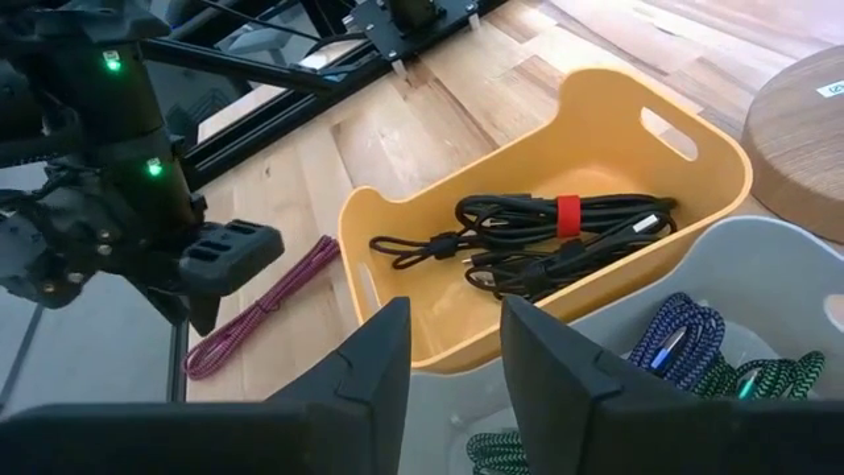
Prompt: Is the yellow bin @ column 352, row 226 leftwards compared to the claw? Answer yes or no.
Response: yes

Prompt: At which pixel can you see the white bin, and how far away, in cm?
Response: column 778, row 251, 17.3 cm

